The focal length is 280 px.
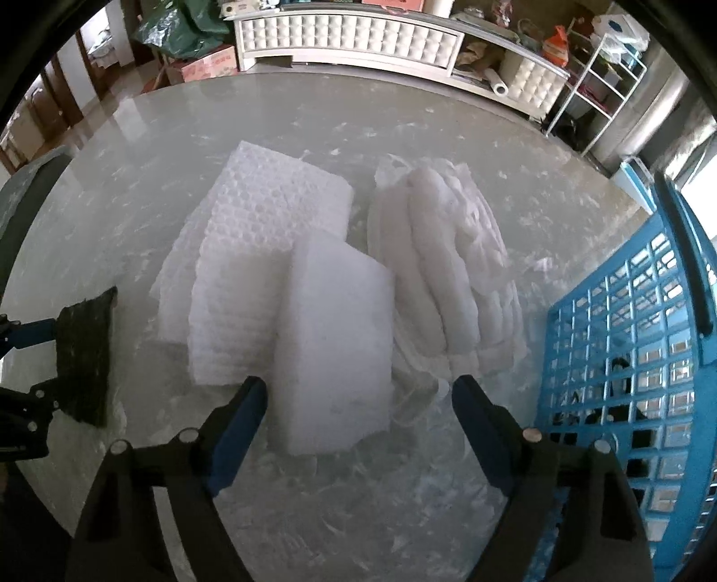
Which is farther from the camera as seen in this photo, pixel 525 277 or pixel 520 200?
pixel 520 200

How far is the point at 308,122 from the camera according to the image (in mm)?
212

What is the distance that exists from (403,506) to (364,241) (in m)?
0.16

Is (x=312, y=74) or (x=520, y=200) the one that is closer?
(x=520, y=200)

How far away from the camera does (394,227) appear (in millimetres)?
154

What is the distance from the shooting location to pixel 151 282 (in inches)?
5.78

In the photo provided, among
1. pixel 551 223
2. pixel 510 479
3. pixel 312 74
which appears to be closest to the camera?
pixel 510 479

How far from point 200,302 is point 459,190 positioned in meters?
0.15

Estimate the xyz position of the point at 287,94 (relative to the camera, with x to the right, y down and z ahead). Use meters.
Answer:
(-0.081, -0.234, 0.231)

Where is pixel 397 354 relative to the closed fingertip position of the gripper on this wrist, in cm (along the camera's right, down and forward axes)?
(1.8, -1.0, 1.2)

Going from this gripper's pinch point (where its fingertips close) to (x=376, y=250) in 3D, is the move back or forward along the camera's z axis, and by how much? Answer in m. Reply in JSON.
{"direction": "forward", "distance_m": 0.032}

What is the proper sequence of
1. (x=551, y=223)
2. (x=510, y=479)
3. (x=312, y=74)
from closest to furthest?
(x=510, y=479), (x=551, y=223), (x=312, y=74)

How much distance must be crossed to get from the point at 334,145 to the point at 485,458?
23.3 centimetres

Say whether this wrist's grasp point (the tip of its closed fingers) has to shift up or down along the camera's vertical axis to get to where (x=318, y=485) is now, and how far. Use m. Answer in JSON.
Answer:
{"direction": "down", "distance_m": 0.058}

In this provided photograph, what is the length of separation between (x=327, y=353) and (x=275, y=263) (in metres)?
0.05

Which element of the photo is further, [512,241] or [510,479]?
[512,241]

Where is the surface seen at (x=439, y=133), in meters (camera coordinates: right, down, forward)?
(0.078, -0.169, 0.224)

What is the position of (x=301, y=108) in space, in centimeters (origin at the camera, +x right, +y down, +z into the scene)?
(-5.9, -19.9, 22.1)

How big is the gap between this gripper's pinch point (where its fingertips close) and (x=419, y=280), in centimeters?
5.9

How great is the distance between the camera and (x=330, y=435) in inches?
3.83

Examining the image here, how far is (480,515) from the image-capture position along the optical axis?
0.12 meters

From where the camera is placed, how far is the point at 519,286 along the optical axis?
0.558ft

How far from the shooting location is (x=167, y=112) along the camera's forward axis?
21.9 cm

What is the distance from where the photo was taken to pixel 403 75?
1.04 meters

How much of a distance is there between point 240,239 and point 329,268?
0.04 meters

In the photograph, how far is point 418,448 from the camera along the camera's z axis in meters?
0.13

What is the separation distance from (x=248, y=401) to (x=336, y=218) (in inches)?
4.02
